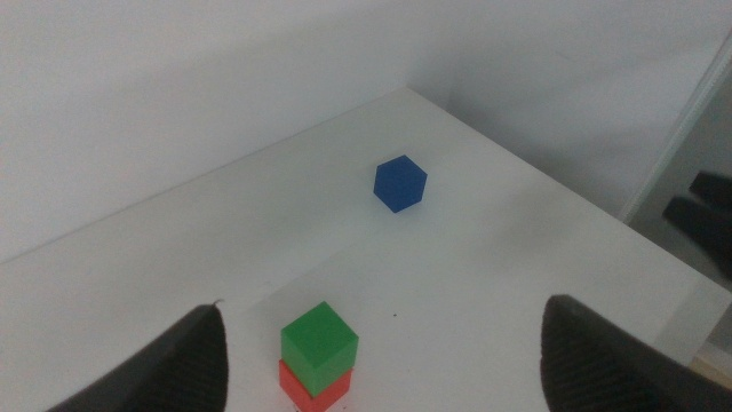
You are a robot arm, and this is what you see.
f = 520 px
closest to lens, the spot at pixel x=280, y=238 or the spot at pixel x=562, y=126: the spot at pixel x=280, y=238
depth reading for the spot at pixel x=376, y=266: 0.664 m
range the spot at pixel x=70, y=236 to the spot at pixel x=683, y=276: 0.809 m
